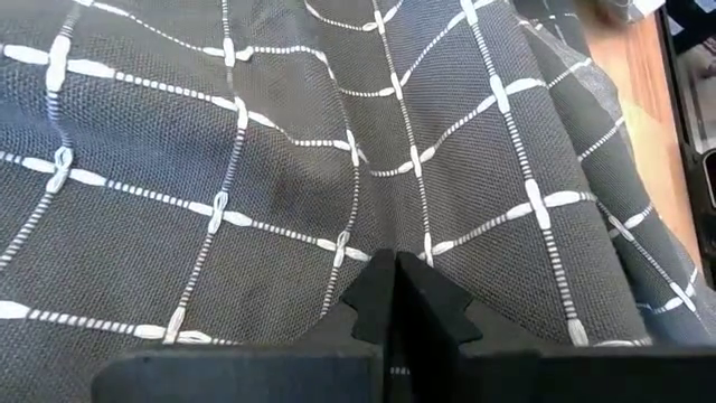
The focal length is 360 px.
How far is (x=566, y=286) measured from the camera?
0.292ft

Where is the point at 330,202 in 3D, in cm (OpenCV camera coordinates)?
(-0.9, -0.1, 11.2)

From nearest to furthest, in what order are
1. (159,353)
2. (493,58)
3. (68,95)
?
(159,353) < (68,95) < (493,58)

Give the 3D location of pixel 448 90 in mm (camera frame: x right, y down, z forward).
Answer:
(30, -39, 124)

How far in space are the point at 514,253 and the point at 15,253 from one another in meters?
0.119

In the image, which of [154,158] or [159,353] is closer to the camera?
[159,353]

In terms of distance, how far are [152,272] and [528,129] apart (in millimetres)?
110

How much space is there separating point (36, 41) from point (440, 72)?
0.371ft

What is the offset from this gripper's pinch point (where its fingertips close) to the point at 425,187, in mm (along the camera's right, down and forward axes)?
(11, -25, 10)

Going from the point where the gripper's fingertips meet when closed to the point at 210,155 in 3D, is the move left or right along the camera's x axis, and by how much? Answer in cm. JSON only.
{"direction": "left", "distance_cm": 5.0}

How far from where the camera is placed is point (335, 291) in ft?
0.349

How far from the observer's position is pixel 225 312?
9.3 centimetres

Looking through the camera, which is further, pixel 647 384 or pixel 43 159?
pixel 43 159

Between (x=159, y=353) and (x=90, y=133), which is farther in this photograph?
(x=90, y=133)

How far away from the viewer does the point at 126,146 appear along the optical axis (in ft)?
0.302

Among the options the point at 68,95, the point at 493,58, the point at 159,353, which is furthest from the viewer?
the point at 493,58

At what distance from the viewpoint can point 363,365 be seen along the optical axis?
0.035 metres

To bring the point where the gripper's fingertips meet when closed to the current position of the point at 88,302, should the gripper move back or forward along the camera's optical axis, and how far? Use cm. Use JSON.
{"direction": "back", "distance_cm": 2.7}

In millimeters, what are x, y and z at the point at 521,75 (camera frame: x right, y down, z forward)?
(51, -41, 113)

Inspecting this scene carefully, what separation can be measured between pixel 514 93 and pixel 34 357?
13.8cm

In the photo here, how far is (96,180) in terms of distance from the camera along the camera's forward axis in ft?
0.301

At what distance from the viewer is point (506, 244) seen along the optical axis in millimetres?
98

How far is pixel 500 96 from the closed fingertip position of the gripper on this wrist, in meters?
0.062

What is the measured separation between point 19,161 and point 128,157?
0.074ft

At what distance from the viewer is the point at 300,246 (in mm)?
107

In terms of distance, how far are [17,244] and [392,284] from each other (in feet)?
0.278

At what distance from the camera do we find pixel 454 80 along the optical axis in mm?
123
